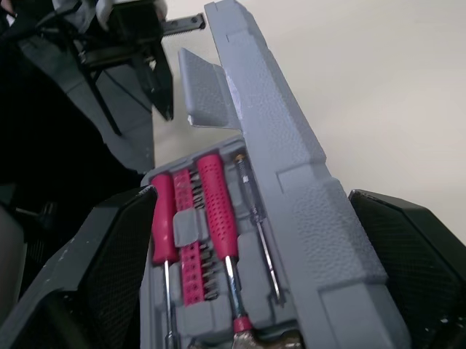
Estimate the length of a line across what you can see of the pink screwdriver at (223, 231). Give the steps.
Actual size ~ 13.9 cm
Edge pixels: (208, 155), (243, 331)
Size in pixels = sqrt((243 - 208)**2 + (331 - 155)**2) = 179 px
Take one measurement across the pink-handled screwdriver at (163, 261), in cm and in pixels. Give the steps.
Actual size ~ 2.0 cm
Edge pixels: (153, 262), (178, 260)
Size in pixels = sqrt((178 - 153)**2 + (262 - 260)**2) = 25 px
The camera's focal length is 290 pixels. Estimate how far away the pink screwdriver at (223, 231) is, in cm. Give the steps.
Distance = focal length * actual size / size in pixels = 290 * 13.9 / 179 = 22.5 cm
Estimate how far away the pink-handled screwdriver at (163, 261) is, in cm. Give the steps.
Distance = focal length * actual size / size in pixels = 290 * 2.0 / 25 = 23.2 cm
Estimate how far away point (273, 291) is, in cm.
19.0
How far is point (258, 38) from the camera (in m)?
0.118
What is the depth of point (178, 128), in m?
0.356
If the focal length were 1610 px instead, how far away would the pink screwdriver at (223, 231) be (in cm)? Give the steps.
Distance = focal length * actual size / size in pixels = 1610 * 13.9 / 179 = 125.0 cm
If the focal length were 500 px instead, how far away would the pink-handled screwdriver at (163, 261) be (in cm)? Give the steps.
Distance = focal length * actual size / size in pixels = 500 * 2.0 / 25 = 40.0 cm
